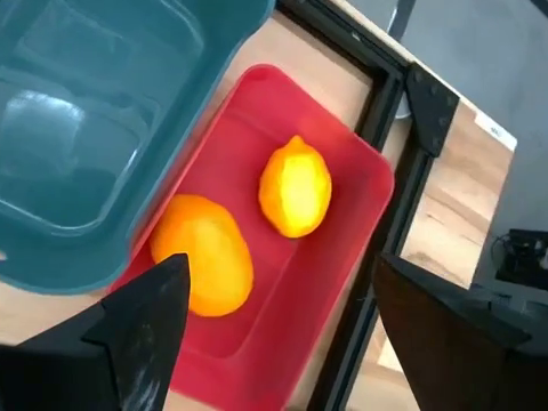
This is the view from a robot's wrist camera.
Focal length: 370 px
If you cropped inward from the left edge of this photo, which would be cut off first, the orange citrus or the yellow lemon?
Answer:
the orange citrus
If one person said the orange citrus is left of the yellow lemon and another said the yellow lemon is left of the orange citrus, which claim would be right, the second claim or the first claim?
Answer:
the first claim
